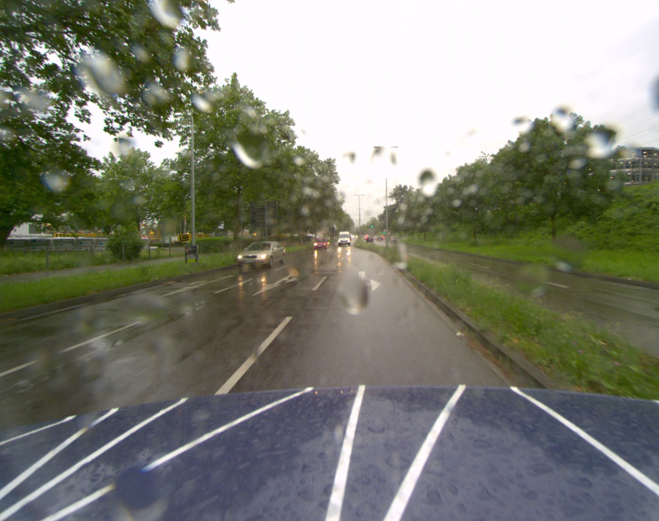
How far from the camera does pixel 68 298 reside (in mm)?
9057

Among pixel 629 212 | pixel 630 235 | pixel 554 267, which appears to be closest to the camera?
pixel 554 267

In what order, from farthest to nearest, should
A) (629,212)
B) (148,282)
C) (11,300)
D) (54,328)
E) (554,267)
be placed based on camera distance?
(629,212) → (554,267) → (148,282) → (11,300) → (54,328)

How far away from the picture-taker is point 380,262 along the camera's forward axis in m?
18.0

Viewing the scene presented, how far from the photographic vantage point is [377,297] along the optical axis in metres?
8.14

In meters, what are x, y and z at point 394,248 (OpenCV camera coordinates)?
(4.45, -0.83, 19.56)

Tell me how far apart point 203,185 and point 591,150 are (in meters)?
25.1

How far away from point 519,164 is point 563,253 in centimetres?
694

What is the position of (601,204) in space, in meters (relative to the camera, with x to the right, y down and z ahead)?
(15.88, -3.21, 15.37)

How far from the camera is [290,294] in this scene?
30.0ft

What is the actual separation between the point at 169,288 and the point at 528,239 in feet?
100.0

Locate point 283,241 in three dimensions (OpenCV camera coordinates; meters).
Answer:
(-9.54, -4.25, 65.10)

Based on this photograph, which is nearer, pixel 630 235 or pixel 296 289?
pixel 296 289

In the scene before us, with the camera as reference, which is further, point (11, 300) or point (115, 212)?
point (115, 212)

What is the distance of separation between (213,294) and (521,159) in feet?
71.2

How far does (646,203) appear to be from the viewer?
20.0 m

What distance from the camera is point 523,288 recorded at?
9.23 m

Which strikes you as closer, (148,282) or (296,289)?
(296,289)

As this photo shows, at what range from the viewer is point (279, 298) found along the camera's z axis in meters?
8.69

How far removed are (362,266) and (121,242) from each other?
18406 mm

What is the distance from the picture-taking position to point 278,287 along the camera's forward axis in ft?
35.3

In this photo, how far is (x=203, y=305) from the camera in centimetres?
819

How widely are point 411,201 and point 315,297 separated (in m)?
60.3
